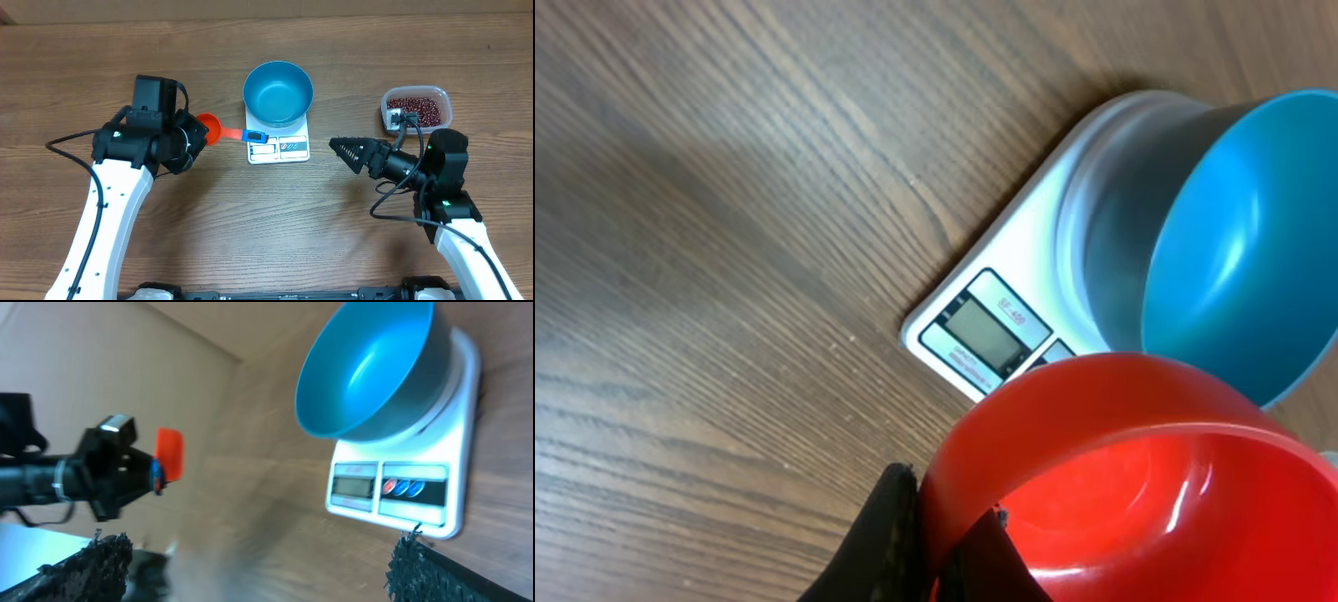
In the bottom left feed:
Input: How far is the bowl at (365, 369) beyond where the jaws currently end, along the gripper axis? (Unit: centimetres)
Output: 27.1cm forward.
